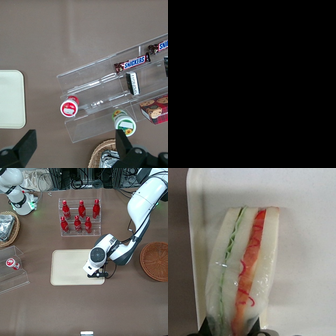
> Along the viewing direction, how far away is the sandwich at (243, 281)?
13.2 centimeters.
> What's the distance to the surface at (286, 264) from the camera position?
20.9 centimeters.
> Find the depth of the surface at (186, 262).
21.9 centimeters.
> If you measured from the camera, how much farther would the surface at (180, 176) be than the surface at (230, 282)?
5.7 centimeters.
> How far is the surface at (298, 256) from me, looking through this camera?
20.5 centimeters.
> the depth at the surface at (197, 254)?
21.0 centimeters.
